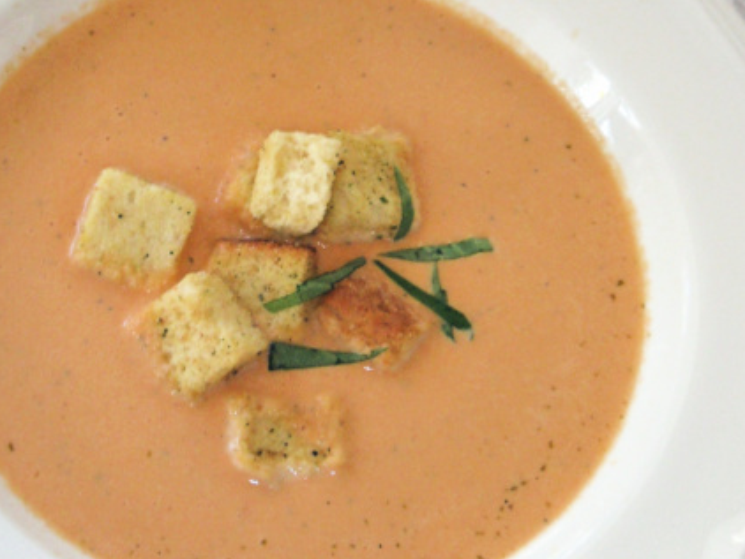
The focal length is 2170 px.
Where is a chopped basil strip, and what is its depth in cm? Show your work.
Pixel: (315, 357)
Opposite edges: (269, 357), (383, 353)
Size in the image = √((383 - 269)² + (357 - 353)²) = 114 px
Physical size ≈ 2.6 cm
Depth = focal length · physical size / size in the image = 2170 · 2.6 / 114 = 49.5 cm
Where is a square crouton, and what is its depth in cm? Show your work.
Pixel: (200, 334)
Opposite edges: (191, 274), (207, 392)
Size in the image = √((207 - 191)² + (392 - 274)²) = 119 px
Physical size ≈ 2.7 cm
Depth = focal length · physical size / size in the image = 2170 · 2.7 / 119 = 49.2 cm
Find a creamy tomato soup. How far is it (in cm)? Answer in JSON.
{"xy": [406, 420], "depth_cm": 50.3}
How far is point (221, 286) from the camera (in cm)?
50.3
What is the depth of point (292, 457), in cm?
49.3
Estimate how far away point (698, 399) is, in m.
0.495
